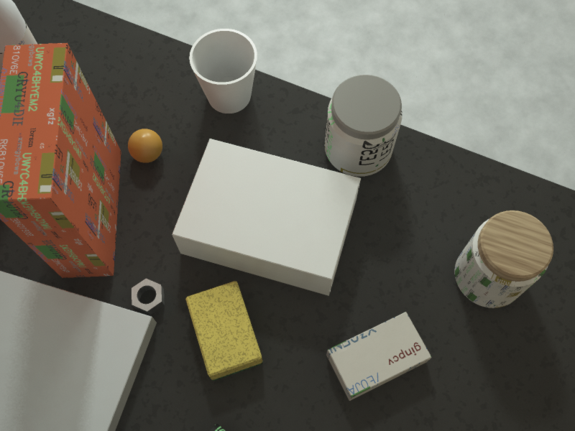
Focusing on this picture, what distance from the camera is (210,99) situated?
0.80 metres

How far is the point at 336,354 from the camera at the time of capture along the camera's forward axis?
2.222ft

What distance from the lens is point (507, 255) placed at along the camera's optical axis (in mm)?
636

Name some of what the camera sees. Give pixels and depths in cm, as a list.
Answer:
- jar [362,125]: 69.8 cm
- nut [141,290]: 72.4 cm

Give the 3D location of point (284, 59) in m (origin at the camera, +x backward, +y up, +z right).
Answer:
(-1.669, 0.393, -0.006)

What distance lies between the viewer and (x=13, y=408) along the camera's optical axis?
0.66 metres

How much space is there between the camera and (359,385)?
66.5 cm

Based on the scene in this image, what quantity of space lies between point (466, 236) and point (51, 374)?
0.47 m

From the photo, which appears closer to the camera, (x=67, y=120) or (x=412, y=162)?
(x=67, y=120)

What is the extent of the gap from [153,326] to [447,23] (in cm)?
129.7

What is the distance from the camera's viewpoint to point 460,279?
715 mm

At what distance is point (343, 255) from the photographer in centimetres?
74.9

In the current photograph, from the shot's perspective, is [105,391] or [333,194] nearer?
[105,391]

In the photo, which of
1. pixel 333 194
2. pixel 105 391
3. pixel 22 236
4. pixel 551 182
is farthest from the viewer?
pixel 551 182

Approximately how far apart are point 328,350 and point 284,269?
0.09 metres

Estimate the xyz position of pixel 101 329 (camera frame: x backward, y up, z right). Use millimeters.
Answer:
(-689, -118, -193)

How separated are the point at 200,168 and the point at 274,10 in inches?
43.93

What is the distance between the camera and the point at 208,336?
0.68 m
